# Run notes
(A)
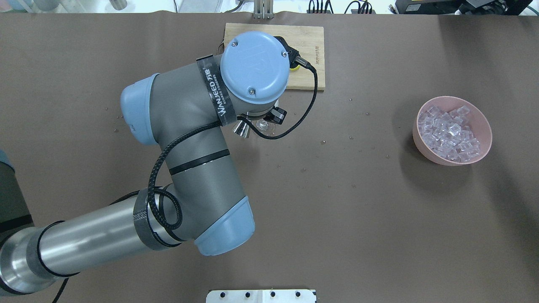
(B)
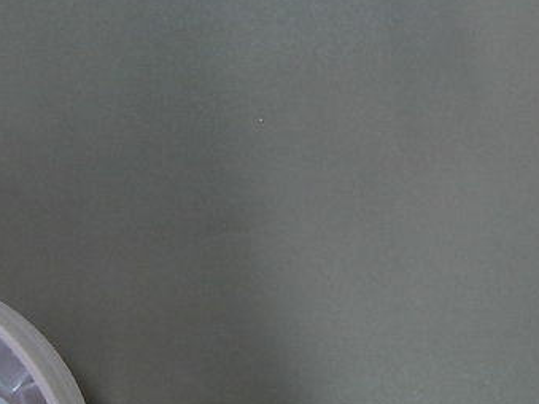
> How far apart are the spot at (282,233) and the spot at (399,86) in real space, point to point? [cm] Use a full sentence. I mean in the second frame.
The estimated distance from the spot at (399,86) to the spot at (282,233) is 9.5 cm.
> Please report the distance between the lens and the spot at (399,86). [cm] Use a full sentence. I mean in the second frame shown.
Along the camera's viewing axis, the spot at (399,86) is 36.8 cm out.
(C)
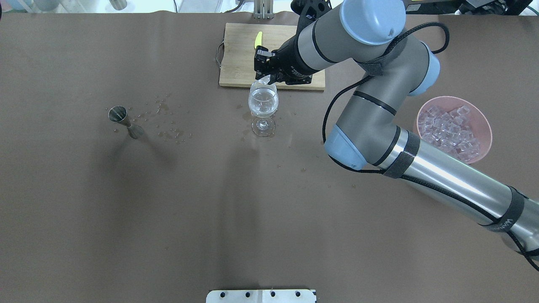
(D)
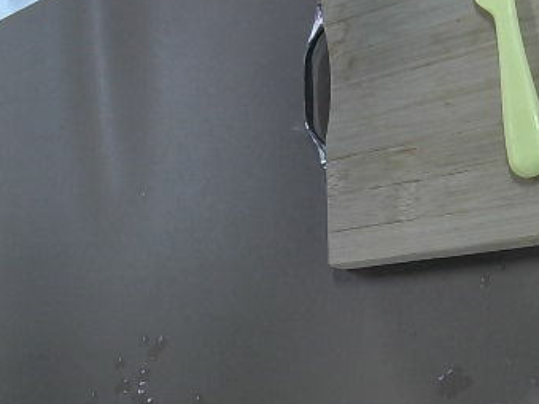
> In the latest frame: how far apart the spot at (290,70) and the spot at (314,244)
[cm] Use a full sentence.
The segment joining the spot at (290,70) and the spot at (314,244) has a length of 12.2 cm.
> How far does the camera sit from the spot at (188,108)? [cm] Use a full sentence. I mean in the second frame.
The spot at (188,108) is at a depth of 37.9 cm.
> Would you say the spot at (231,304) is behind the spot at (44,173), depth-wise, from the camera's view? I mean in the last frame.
no
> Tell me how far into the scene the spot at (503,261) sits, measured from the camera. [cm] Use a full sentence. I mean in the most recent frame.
Looking through the camera, the spot at (503,261) is about 38.3 cm away.
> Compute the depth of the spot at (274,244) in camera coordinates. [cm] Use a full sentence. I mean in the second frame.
The estimated depth of the spot at (274,244) from the camera is 37.4 cm.
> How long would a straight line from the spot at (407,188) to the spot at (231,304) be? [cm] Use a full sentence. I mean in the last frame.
In the real scene, the spot at (407,188) and the spot at (231,304) are separated by 15.0 cm, point to point.
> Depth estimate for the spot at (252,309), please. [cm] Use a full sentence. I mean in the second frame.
The scene depth at the spot at (252,309) is 37.5 cm.
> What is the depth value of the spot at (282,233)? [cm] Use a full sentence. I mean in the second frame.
The distance from the camera to the spot at (282,233) is 37.4 cm.
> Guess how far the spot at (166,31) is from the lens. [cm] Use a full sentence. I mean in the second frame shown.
The range from the camera to the spot at (166,31) is 38.1 cm.
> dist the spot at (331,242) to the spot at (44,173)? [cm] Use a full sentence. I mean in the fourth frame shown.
From the spot at (331,242) to the spot at (44,173) it is 30.6 cm.
